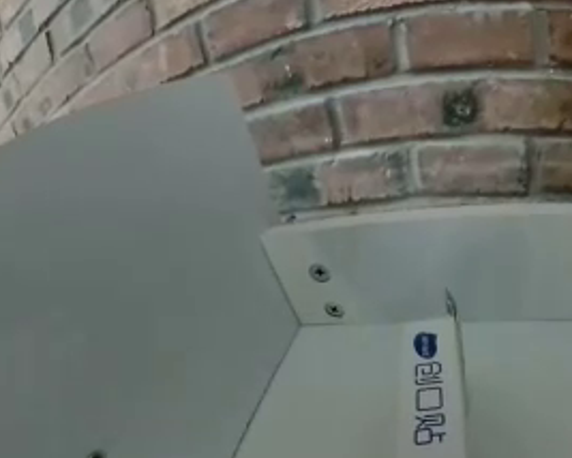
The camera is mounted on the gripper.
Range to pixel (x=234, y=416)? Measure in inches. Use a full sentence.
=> In camera coordinates, pixel (x=234, y=416) has a depth of 7.6 in.
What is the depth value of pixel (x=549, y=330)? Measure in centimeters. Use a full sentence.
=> The estimated depth of pixel (x=549, y=330) from the camera is 15.3 cm.
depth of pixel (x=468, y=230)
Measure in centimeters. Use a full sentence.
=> The distance between the lens and pixel (x=468, y=230) is 17.2 cm.
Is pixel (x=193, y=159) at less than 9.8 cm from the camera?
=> no
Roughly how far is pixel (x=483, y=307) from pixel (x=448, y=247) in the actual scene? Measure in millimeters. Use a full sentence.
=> A straight line from pixel (x=483, y=307) to pixel (x=448, y=247) would be 49 mm long.
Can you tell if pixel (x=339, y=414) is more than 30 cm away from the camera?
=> no
